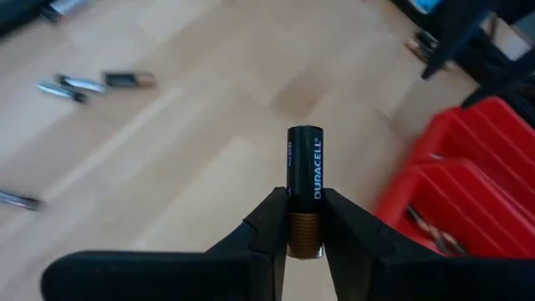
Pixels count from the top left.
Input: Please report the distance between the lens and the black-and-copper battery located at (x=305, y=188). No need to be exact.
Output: 10 cm.
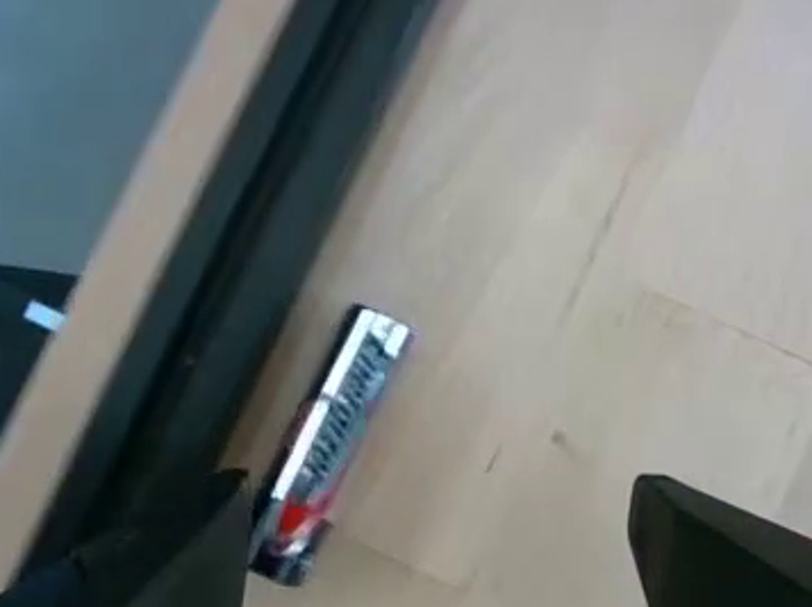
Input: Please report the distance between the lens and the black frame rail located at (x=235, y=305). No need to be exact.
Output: 12 cm.
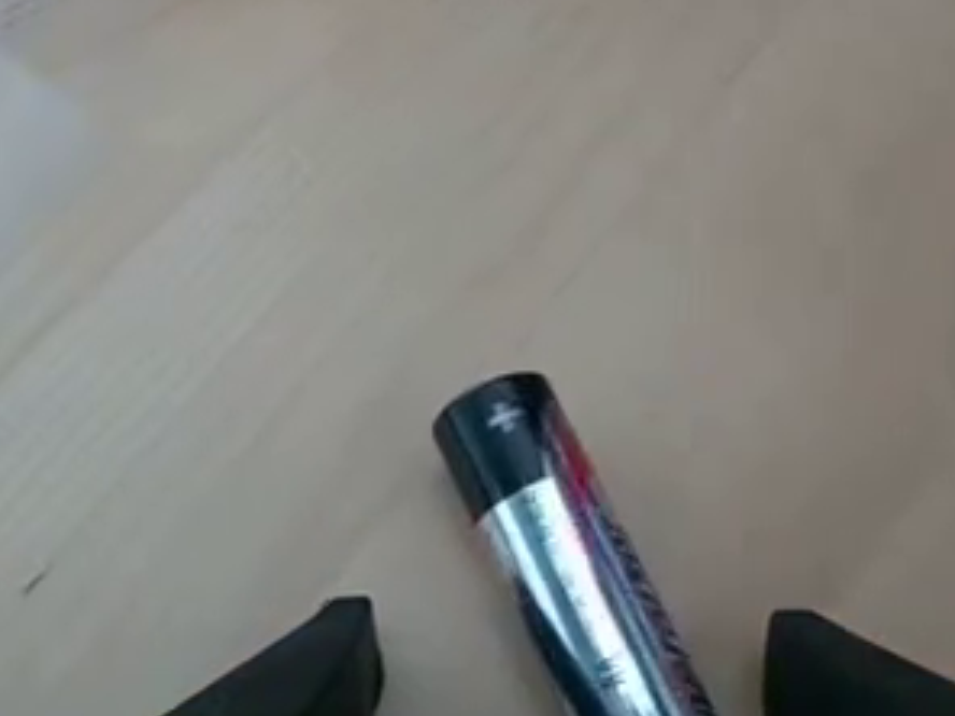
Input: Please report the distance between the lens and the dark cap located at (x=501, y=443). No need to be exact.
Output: 10 cm.
